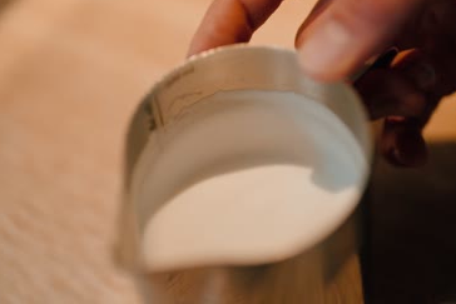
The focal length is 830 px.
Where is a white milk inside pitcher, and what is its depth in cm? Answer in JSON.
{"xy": [244, 180], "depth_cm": 26.2}
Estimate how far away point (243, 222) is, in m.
0.241
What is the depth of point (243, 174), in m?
0.266
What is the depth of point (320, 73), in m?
0.233
